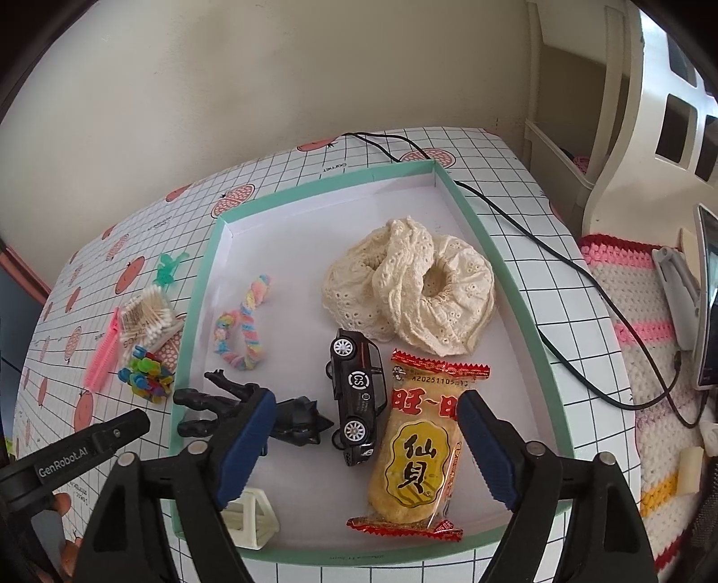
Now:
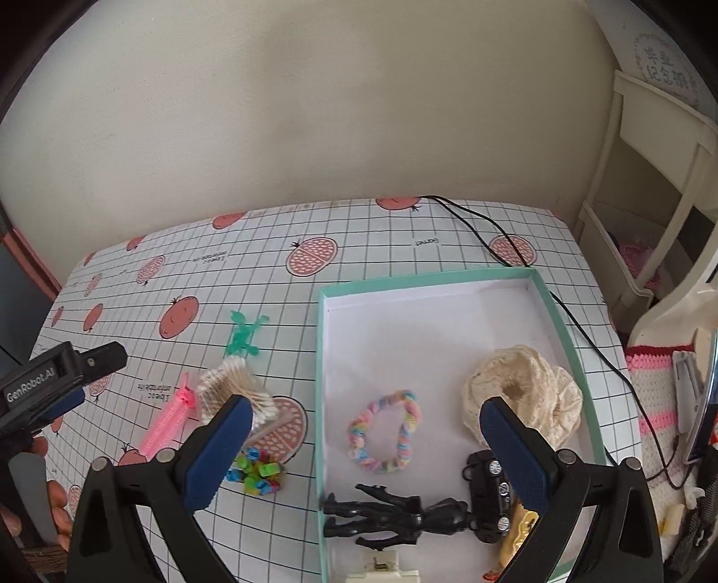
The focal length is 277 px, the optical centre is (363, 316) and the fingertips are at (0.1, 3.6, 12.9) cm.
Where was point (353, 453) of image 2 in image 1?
[214, 346]
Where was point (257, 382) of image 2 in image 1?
[168, 305]
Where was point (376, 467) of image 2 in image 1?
[236, 361]
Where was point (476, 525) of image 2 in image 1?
[340, 441]
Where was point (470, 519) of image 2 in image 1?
[330, 430]
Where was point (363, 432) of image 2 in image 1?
[227, 324]
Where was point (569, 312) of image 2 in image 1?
[491, 203]
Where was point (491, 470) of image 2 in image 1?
[337, 351]
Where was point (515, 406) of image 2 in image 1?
[372, 273]
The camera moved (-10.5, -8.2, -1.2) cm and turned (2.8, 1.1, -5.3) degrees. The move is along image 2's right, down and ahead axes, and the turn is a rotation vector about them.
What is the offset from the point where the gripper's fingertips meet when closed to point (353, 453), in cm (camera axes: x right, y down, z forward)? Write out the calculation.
In image 1: (214, 346)
Lens distortion: too large to triangulate
Estimated depth ≈ 18.7 cm
Right of the camera ≈ -0.8 cm
Down from the camera ≈ 10.2 cm
Offset = (right, down, depth) - fingertips = (-0.8, 10.2, 18.7) - (0.1, 3.6, 12.9) = (-0.9, 6.6, 5.8) cm
Would the fingertips close on that exact spot? no
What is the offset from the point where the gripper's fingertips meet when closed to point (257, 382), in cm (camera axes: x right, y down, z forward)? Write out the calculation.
In image 1: (168, 305)
Lens distortion: too large to triangulate
Estimated depth ≈ 23.8 cm
Right of the camera ≈ -9.8 cm
Down from the camera ≈ 6.2 cm
Offset = (right, down, depth) - fingertips = (-9.8, 6.2, 23.8) - (0.1, 3.6, 12.9) = (-9.9, 2.6, 10.9) cm
Would the fingertips close on that exact spot? no
